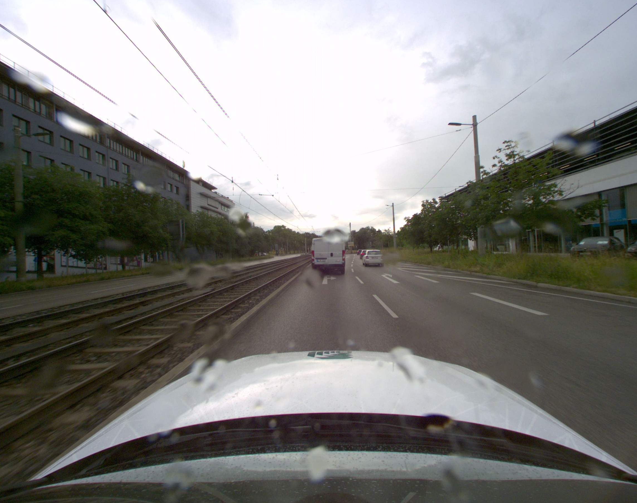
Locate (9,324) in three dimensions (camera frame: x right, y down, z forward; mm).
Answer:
(-7200, 1682, 6567)

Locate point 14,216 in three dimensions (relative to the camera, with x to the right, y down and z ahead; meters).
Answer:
(-19.32, -2.19, 17.76)

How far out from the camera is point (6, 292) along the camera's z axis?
16.1 meters

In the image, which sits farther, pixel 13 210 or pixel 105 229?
pixel 105 229

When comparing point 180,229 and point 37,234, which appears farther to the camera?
point 180,229

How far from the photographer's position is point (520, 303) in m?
7.07

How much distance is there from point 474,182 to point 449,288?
1024cm

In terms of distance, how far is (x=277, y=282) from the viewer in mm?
13075

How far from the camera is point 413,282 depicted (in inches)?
472

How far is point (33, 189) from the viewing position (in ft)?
67.1

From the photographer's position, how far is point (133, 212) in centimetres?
2898

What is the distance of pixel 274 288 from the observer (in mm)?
10284

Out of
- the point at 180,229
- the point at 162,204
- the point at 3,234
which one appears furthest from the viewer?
the point at 162,204

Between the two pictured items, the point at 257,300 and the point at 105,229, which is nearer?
the point at 257,300

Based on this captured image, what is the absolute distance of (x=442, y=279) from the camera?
41.9 ft

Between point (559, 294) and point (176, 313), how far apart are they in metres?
11.3

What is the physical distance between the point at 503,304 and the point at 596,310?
1.85 m

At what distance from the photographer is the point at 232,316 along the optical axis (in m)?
6.43

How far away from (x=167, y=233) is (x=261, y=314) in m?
31.0

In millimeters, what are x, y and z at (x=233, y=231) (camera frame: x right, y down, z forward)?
(-17087, -3948, 55258)

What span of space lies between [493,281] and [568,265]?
2.56 m

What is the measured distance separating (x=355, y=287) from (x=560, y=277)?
767 cm

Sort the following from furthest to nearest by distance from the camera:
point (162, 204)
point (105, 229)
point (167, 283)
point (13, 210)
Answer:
point (162, 204) → point (105, 229) → point (13, 210) → point (167, 283)
